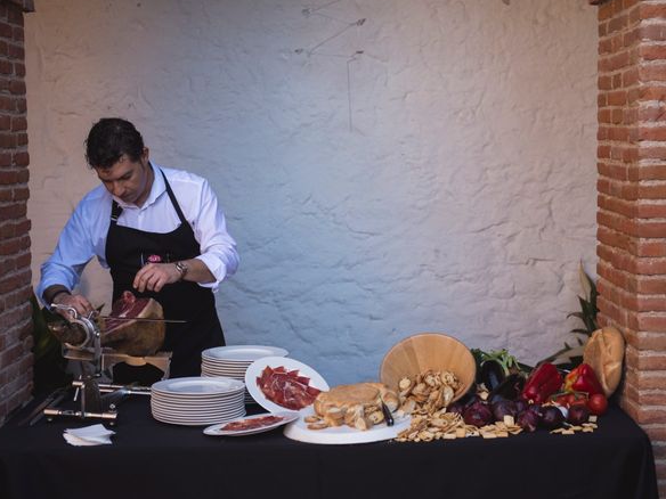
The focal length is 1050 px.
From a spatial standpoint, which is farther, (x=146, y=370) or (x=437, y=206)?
(x=437, y=206)

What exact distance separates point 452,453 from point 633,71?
1.74 m

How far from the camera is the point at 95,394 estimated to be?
4.02 m

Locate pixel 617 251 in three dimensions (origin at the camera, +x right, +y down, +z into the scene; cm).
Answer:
(122, 1, 449)

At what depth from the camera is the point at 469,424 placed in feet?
12.6

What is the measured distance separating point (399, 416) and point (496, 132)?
269 centimetres

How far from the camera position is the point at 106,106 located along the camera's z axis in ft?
20.0

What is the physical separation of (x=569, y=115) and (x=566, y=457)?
9.53ft

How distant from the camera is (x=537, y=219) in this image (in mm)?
6172

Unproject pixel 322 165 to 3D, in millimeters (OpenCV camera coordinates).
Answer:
(-63, -490, 6120)

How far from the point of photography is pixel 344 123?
6.09 m

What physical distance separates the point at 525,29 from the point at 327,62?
3.80ft

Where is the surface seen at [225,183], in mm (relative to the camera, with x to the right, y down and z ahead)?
(-631, -384, 6138)

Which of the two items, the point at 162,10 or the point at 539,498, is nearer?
the point at 539,498

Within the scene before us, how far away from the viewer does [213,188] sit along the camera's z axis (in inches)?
241

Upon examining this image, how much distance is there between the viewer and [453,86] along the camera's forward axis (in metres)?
6.08

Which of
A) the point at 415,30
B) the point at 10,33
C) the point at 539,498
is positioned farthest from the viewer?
the point at 415,30

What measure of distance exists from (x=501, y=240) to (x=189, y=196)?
2195 mm

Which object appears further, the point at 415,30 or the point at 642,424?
the point at 415,30

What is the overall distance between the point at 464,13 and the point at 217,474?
11.2ft

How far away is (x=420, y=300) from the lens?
6.20 meters

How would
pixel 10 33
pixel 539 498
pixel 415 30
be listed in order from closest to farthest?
pixel 539 498
pixel 10 33
pixel 415 30

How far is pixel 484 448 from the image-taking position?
3.68m
